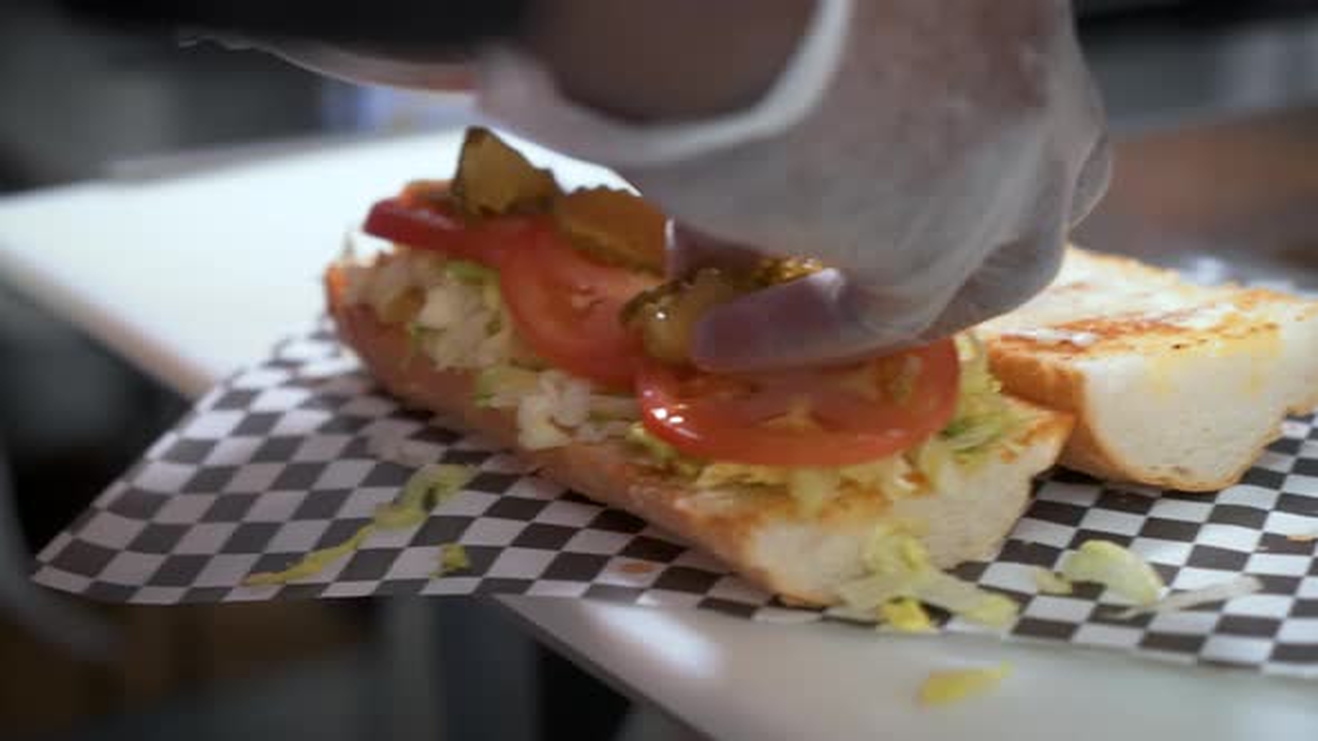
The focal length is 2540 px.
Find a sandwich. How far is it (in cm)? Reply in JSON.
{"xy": [662, 425], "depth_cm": 56.6}
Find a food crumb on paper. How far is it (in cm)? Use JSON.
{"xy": [383, 518], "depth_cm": 59.2}
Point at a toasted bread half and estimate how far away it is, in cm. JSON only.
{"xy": [736, 509], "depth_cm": 54.9}
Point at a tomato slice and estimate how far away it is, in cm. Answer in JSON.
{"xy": [805, 409], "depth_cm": 55.6}
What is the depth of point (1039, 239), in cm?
50.0
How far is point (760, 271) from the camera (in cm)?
59.3
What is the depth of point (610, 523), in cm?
58.3
